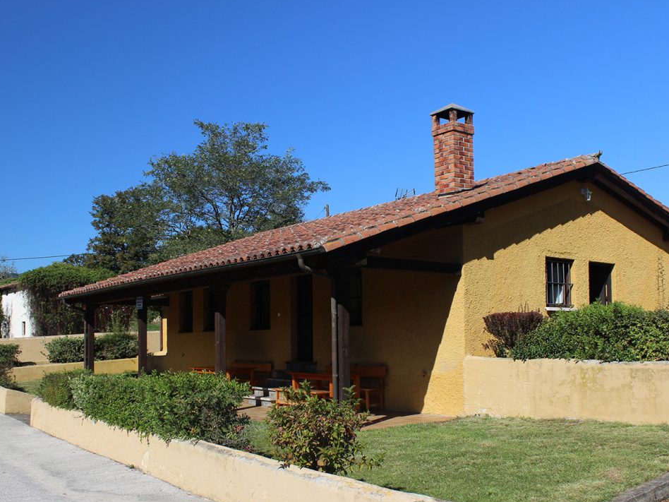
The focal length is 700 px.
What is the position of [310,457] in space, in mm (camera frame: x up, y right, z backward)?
(-1739, -200, -5893)

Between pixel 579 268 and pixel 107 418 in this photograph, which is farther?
pixel 579 268

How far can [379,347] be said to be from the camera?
12.6 metres

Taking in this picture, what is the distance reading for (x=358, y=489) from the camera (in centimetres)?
518

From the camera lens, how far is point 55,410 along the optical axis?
37.5 ft

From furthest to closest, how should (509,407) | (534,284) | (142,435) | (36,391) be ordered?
(36,391) → (534,284) → (509,407) → (142,435)

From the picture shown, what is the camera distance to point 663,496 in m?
6.04

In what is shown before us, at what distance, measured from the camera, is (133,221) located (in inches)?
1420

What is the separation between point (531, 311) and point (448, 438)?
3.48m

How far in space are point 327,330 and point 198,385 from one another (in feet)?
21.0

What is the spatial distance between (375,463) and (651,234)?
1148cm

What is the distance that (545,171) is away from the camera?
12.5 m

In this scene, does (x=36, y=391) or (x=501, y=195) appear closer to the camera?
(x=501, y=195)

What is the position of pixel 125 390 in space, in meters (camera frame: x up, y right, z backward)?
(-1.80, -2.69, -8.96)

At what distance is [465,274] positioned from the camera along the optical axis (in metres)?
11.3

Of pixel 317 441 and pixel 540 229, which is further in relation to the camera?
pixel 540 229

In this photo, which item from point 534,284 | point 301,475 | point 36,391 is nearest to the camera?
point 301,475

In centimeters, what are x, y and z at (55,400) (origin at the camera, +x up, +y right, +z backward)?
(-247, -460, -1144)

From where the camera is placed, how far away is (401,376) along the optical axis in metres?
12.1

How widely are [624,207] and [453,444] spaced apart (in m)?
8.31

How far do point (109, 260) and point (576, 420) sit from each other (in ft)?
144

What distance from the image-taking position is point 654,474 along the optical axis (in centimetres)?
642

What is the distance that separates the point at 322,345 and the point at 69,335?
1864 centimetres
